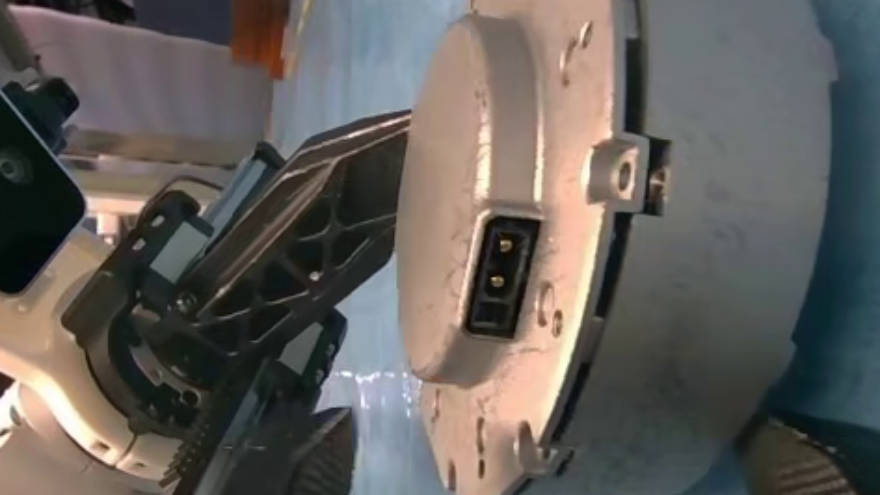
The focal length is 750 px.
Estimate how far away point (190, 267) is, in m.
0.180
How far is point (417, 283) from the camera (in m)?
0.127
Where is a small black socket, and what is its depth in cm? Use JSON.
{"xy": [499, 274], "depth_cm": 9.7}
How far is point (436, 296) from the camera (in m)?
0.111
